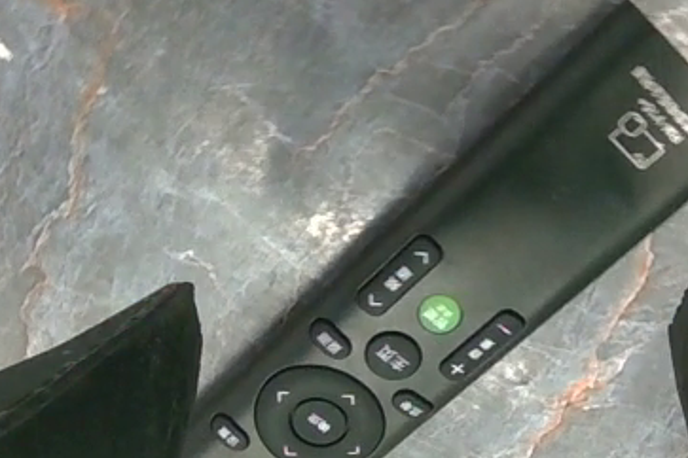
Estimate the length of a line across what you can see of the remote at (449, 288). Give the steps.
Actual span: about 3.9 cm
Endpoints: (388, 223), (509, 353)
Span in pixels = sqrt((509 - 388)^2 + (353 - 223)^2) = 178 px
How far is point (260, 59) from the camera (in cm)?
16.9
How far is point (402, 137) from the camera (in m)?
0.17
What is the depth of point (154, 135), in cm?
17.6
